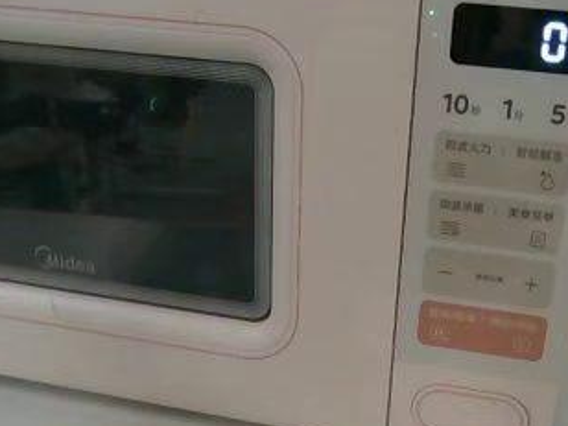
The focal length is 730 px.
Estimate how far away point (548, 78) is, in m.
0.29
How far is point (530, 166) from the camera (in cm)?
30.6
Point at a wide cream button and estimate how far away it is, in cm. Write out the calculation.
Location: (473, 415)
Edges: (412, 405), (528, 424)
Span in the image = sqrt((528 - 412)**2 + (424 - 405)**2) = 118 px
Real span ~ 5.8 cm
Depth = focal length * real span / span in the image = 730 * 5.8 / 118 = 35.9 cm
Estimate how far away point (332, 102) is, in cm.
31.4
